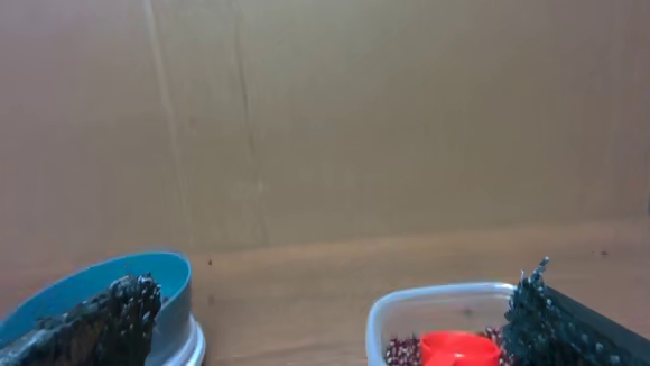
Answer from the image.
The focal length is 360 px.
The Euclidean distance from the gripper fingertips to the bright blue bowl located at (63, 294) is 17.2 inches.
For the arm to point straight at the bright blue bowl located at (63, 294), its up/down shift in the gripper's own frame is 8.8 inches down.
